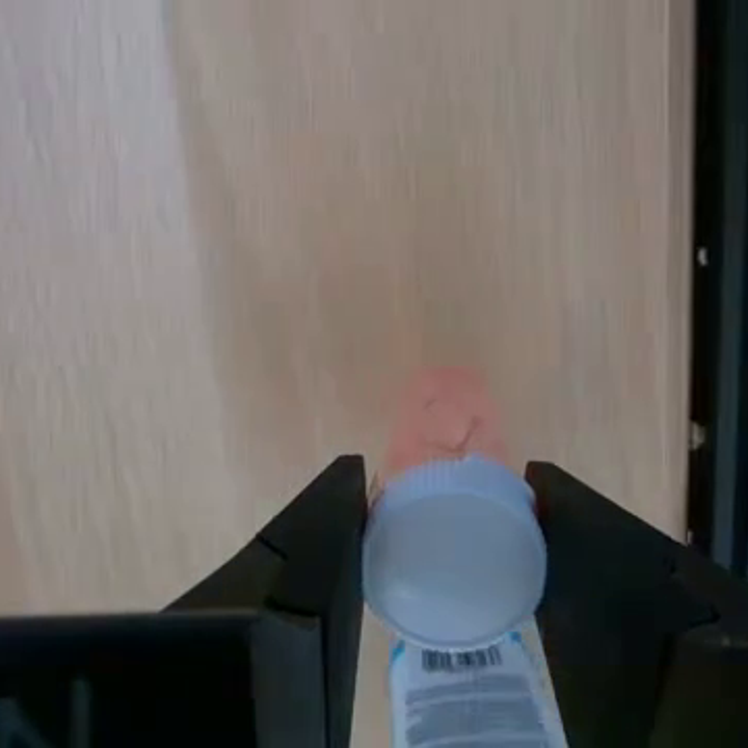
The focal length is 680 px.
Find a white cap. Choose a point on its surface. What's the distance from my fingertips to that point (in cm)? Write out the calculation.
Where the fingertips would meet: pixel (457, 497), depth ≈ 11.0 cm
White cap: pixel (456, 543), depth ≈ 9.1 cm
Ahead = object depth - fingertip depth = 9.1 - 11.0 = -1.9 cm
Right of the fingertips ≈ -0.2 cm
Down from the fingertips ≈ 0.3 cm
Total distance = sqrt(ahead^2 + right^2 + down^2) = sqrt((-1.9)^2 + (-0.2)^2 + 0.3^2) = 1.9 cm
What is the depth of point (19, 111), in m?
0.151
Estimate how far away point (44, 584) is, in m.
0.177
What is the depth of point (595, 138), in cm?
16.0
